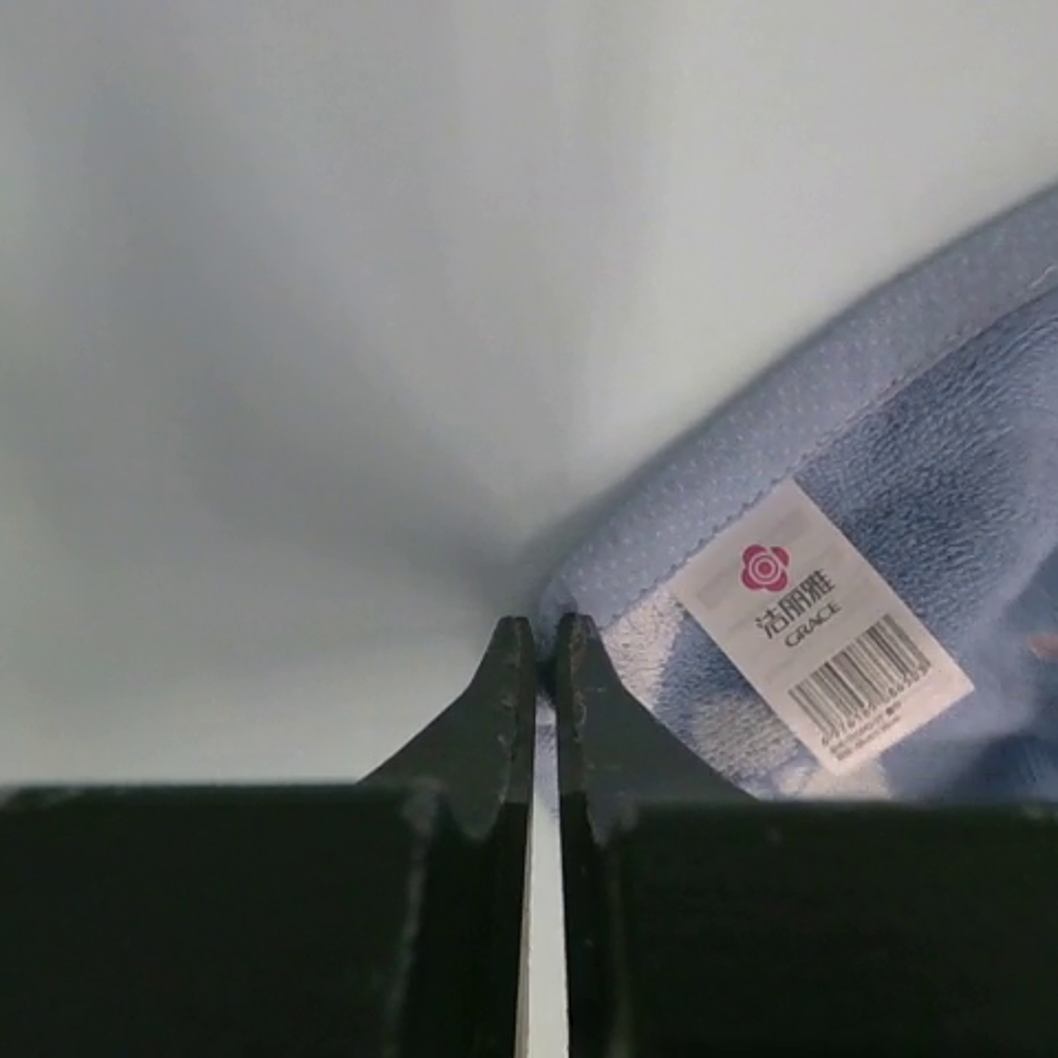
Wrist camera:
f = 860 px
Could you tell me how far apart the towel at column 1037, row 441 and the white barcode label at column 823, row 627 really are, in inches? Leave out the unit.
2.1

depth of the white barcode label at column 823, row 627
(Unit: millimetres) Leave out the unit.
168

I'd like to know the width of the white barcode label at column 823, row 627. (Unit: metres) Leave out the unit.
0.033

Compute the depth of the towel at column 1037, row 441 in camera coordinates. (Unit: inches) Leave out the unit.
6.4

